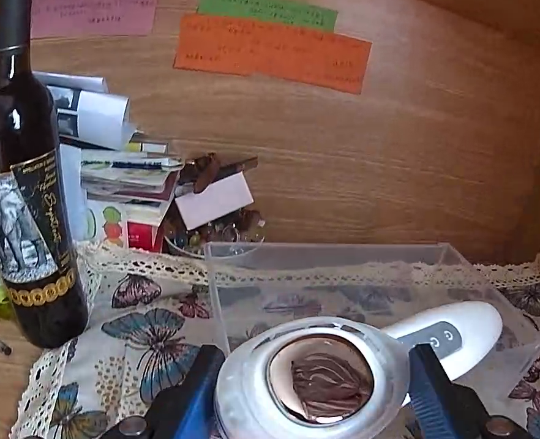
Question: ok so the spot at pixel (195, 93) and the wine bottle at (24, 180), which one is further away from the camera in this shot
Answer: the spot at pixel (195, 93)

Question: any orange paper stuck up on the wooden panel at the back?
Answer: Yes, near the top.

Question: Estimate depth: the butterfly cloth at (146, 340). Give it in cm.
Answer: 28.5 centimetres

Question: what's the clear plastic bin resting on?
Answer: It's sitting on the lace-edged patterned cloth.

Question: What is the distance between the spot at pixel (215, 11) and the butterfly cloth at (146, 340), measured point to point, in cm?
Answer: 32.1 centimetres

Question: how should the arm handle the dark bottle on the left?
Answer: Grip it firmly around the body and keep it upright, since it's likely glass and could tip or break.

